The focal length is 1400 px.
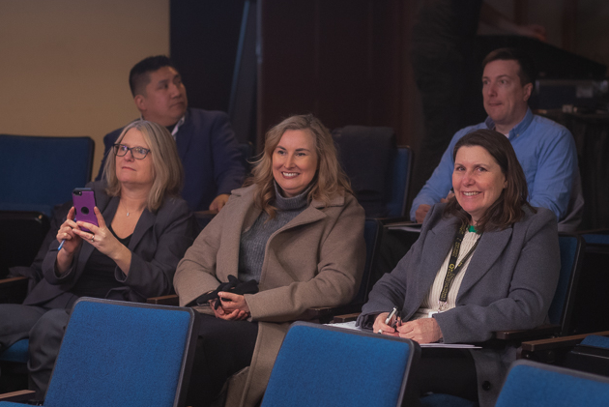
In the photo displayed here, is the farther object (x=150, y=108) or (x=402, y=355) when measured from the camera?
(x=150, y=108)

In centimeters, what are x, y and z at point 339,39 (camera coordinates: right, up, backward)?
(30, 140, -1191)

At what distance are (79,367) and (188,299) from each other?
4.84 feet

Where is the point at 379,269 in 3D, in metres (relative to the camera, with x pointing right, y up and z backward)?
(0.34, -0.30, -6.34)

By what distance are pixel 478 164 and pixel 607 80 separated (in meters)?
8.85

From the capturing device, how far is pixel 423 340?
400 cm

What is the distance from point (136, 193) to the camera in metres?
5.74

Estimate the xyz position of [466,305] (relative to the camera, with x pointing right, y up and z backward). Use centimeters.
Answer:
(47, -30, -406)

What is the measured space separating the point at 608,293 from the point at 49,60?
6588mm

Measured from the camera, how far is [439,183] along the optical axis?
21.9 ft

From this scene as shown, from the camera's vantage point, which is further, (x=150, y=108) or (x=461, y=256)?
(x=150, y=108)

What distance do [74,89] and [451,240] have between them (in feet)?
24.2

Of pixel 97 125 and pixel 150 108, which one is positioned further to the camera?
pixel 97 125

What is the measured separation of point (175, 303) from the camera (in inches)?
198

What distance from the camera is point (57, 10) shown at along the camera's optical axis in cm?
1113

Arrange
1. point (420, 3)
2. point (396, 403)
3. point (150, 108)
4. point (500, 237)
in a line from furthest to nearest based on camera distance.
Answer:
point (420, 3), point (150, 108), point (500, 237), point (396, 403)

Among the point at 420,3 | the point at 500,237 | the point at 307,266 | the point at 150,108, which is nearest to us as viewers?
the point at 500,237

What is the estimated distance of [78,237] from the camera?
17.2 feet

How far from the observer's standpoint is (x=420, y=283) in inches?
174

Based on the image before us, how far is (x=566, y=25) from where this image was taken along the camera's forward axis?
1438 cm

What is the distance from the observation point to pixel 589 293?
224 inches

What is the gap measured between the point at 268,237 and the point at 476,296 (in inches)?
47.0

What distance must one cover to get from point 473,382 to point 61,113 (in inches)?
311
